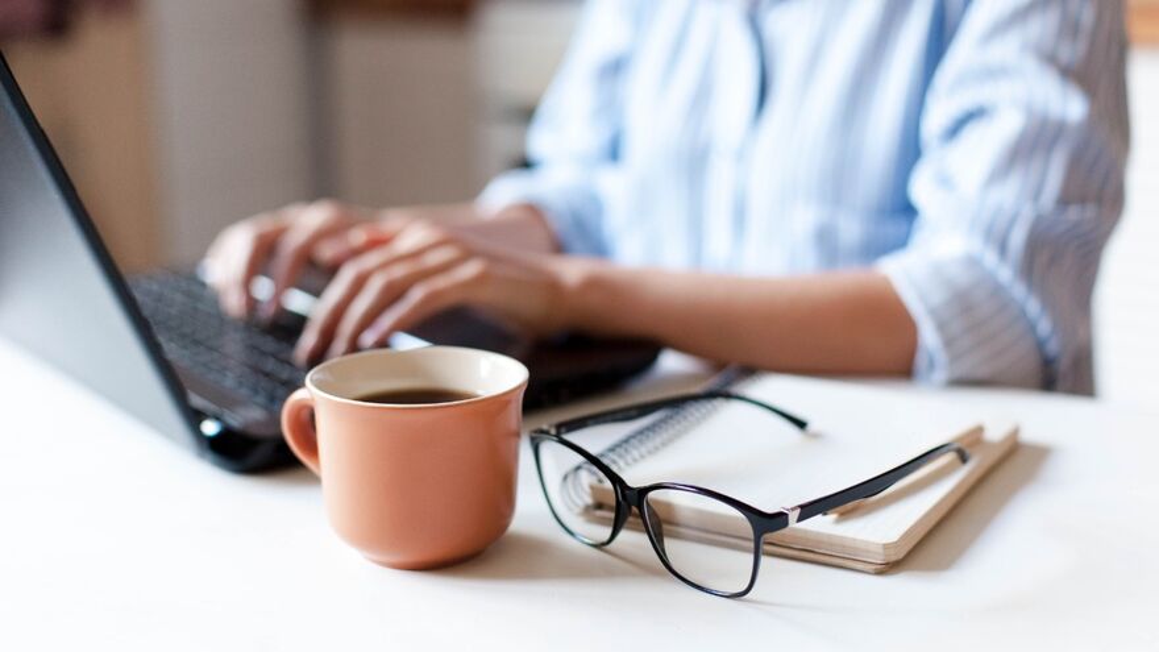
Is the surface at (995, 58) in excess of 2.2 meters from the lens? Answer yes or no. no
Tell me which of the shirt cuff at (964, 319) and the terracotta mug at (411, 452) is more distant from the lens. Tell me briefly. Looks like the shirt cuff.
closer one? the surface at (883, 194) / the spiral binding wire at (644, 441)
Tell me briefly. Looks like the spiral binding wire at (644, 441).
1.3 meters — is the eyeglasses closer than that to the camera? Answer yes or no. yes
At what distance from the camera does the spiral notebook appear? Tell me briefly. Roughly 0.841 meters.
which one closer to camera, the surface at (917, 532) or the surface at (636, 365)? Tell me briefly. Should be the surface at (917, 532).
